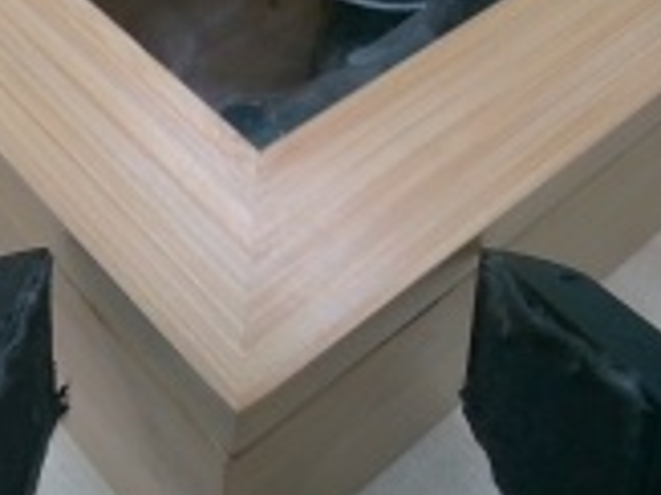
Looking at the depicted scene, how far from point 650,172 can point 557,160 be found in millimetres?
47

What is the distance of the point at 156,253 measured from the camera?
94 millimetres

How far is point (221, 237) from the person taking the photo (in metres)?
0.096

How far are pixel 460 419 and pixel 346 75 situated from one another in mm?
73

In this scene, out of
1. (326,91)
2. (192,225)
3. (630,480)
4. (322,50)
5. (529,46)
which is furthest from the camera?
(322,50)

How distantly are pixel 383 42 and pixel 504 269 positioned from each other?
3.46 inches

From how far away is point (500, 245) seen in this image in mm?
104

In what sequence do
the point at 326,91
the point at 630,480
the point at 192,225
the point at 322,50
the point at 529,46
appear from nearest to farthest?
the point at 630,480
the point at 192,225
the point at 529,46
the point at 326,91
the point at 322,50

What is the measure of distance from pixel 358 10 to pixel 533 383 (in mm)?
124

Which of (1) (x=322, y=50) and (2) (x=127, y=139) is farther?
(1) (x=322, y=50)

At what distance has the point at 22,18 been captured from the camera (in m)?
0.111

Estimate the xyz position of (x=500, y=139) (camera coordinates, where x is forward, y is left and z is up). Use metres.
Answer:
(0.110, -0.020, 0.013)

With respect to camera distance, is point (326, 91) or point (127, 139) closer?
point (127, 139)

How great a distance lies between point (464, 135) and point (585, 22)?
0.093ft

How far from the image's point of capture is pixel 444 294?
0.092 meters

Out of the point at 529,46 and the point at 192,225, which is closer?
the point at 192,225

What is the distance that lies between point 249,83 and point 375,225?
0.102 meters

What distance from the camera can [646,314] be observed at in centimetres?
20.5

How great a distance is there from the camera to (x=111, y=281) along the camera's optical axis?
0.092 meters

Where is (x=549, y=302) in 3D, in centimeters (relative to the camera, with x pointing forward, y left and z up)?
(8.4, -1.9, -0.5)

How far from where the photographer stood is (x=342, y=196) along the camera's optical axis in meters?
0.101

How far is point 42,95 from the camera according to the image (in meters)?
0.104

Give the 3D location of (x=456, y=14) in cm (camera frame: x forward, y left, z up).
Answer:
(16.1, -2.1, 4.1)
